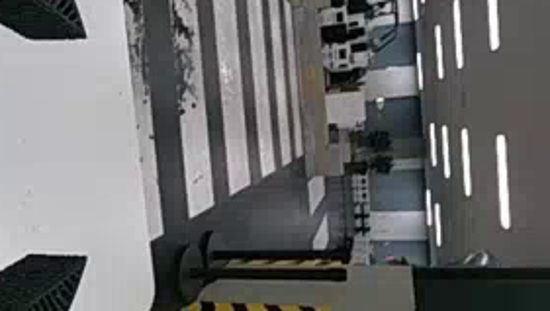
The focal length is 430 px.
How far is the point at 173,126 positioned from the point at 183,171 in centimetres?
27.8

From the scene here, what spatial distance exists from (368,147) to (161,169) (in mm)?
13155

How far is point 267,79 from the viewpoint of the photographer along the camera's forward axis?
178.23 inches

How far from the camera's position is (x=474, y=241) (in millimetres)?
7889

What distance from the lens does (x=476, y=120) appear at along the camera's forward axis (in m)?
7.225

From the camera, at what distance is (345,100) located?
8.717 m

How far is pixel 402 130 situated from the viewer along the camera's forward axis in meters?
14.560

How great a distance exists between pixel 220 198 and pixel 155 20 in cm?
131.2

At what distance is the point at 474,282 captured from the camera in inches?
56.29

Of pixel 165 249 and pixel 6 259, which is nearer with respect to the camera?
pixel 6 259

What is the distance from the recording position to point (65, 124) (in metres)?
0.460

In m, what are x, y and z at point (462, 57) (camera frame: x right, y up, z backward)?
(3.329, 1.757, -7.871)

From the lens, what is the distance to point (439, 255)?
1227.8 cm

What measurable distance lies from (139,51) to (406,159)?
1352.0 cm

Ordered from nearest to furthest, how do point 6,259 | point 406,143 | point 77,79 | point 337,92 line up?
1. point 6,259
2. point 77,79
3. point 337,92
4. point 406,143

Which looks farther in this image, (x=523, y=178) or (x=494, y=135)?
(x=494, y=135)

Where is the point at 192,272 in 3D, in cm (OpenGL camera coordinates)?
(-46.4, -65.7, -236.0)

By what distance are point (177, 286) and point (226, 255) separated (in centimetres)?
50.5

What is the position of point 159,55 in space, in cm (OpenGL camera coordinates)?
(-62.7, 54.0, -223.9)

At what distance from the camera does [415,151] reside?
47.564 ft

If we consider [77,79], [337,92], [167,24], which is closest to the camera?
[77,79]

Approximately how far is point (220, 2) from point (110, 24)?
2.862 meters

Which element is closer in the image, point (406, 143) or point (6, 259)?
point (6, 259)
